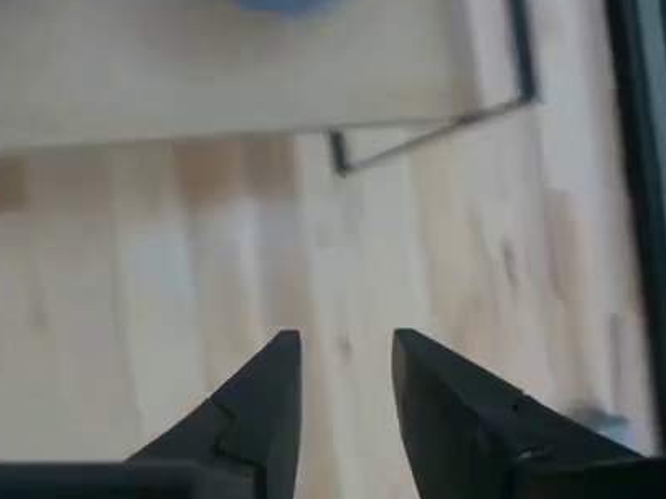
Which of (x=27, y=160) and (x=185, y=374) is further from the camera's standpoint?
(x=185, y=374)

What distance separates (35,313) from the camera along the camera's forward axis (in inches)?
11.78

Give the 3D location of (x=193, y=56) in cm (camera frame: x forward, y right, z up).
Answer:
(20.0, -5.3, 7.3)

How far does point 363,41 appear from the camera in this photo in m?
0.231

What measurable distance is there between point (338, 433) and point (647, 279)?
12.70 inches

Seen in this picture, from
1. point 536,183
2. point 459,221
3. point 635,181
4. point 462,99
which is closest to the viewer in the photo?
point 462,99

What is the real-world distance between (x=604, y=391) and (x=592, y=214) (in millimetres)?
154

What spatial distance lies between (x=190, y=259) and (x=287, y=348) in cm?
25.8

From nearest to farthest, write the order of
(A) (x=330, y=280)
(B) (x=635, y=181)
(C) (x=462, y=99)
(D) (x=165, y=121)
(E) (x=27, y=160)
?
(D) (x=165, y=121), (C) (x=462, y=99), (E) (x=27, y=160), (A) (x=330, y=280), (B) (x=635, y=181)

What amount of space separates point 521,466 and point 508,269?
40.4 centimetres

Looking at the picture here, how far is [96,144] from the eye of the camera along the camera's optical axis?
0.186m

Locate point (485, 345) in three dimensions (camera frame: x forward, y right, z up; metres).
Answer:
(0.430, 0.119, -0.076)

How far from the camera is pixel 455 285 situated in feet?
1.382

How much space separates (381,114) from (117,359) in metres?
0.215

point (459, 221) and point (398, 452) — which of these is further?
point (459, 221)

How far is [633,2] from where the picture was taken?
49.6cm

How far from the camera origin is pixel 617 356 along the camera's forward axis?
0.488 m

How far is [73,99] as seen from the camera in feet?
0.597

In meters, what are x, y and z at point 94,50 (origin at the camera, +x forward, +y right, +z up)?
(0.185, -0.085, 0.071)

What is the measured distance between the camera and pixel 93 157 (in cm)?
31.6

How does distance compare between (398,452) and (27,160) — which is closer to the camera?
(27,160)

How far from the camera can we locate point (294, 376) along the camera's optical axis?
84mm

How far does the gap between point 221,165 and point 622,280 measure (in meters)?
0.372
